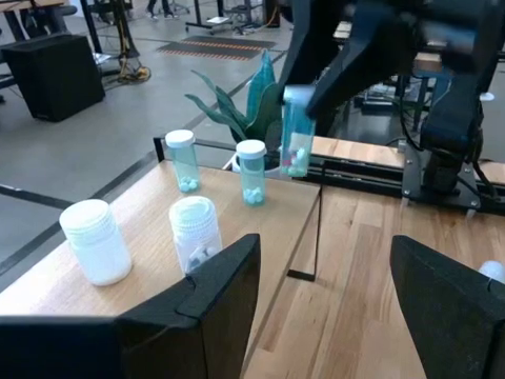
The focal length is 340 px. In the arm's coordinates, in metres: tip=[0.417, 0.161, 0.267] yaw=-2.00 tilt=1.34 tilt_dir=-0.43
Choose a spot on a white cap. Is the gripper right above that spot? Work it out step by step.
White cap: pixel (180, 138)
Going straight down, the gripper lands: below the image
Offset right in the image ≈ -0.130 m
Offset up in the image ≈ 0.230 m
Image right, in the arm's axes = (cos(yaw), sin(yaw)) = (cos(-2.00), sin(-2.00)) = (-0.416, -0.909)
Image up, in the arm's axes = (-sin(yaw), cos(yaw)) = (0.909, -0.416)
Move = offset right * image right + offset up * image up = -0.130 * (-0.416, -0.909) + 0.230 * (0.909, -0.416) = (0.263, 0.022) m
Goal = tip + move = (0.417, 0.161) + (0.263, 0.022) = (0.680, 0.183) m
Distance to move = sqrt(0.263^2 + 0.022^2) = 0.264 m
Lined up (within 0.02 m)? 0.264 >= 0.02, so no
